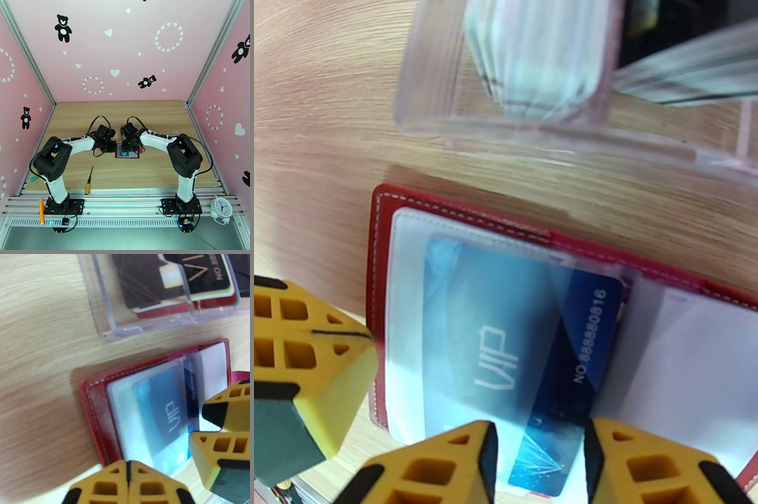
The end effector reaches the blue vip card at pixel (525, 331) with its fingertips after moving one centimetre left, three centimetres up and one centimetre forward.
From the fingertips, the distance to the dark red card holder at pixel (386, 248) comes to seven centimetres.
